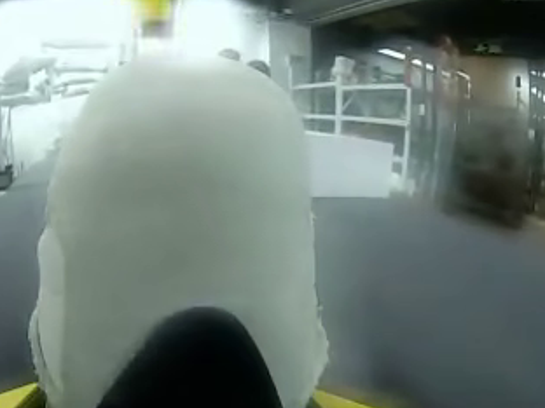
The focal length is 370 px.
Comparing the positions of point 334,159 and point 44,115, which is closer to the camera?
point 334,159

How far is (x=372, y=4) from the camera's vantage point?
13.313 feet

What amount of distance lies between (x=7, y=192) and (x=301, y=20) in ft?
17.492

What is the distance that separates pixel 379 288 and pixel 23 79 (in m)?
1.919

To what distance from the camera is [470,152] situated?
12.098ft

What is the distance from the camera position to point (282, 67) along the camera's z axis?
203.96 inches

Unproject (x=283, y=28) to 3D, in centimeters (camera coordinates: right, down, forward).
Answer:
(30.3, -258.9, 505.3)

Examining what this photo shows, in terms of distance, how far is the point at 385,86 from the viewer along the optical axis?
3.656 meters

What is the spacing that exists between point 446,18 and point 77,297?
4662 millimetres

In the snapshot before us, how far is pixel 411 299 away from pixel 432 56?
376.3cm

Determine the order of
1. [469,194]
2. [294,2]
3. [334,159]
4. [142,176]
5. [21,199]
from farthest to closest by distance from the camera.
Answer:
[294,2] → [469,194] → [334,159] → [21,199] → [142,176]

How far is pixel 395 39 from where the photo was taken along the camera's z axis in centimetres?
431.1

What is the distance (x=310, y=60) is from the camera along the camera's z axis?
5.370 meters

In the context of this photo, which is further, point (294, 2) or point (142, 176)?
point (294, 2)

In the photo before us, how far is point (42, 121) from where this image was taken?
10.923 ft

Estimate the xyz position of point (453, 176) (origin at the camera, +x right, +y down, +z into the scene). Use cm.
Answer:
(199.2, -35.3, 368.0)

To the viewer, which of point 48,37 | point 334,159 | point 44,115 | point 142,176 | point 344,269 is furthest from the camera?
point 44,115

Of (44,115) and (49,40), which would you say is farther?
(44,115)

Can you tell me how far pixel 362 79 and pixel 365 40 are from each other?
93.6 cm

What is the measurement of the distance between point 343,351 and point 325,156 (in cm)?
42.7

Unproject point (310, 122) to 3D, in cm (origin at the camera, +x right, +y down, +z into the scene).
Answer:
(55.9, -114.0, 512.3)

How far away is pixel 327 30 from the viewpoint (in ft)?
16.854

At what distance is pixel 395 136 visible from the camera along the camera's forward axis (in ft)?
12.086
